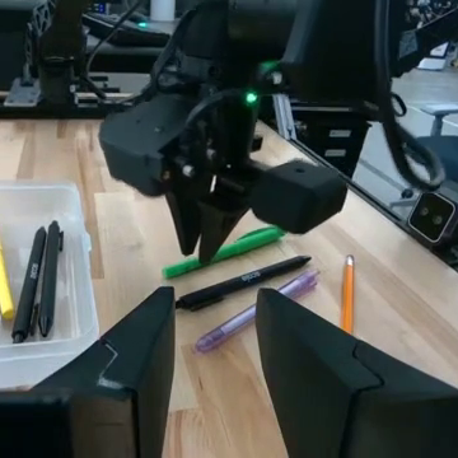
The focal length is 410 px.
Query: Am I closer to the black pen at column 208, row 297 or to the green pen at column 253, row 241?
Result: black pen
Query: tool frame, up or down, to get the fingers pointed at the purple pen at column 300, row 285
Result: down
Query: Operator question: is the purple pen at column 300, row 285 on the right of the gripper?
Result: Yes.
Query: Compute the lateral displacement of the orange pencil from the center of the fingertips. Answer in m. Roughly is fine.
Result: 0.14 to the right
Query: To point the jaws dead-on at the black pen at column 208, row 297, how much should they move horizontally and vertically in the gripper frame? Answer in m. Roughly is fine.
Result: 0.01 to the right; 0.11 down
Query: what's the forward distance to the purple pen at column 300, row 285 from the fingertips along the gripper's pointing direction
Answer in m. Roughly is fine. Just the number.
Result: 0.21
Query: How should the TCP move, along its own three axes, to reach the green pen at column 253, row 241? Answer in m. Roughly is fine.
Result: 0.06 to the right; 0.09 down; 0.28 forward
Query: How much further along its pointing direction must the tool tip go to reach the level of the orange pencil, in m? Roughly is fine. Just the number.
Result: 0.25
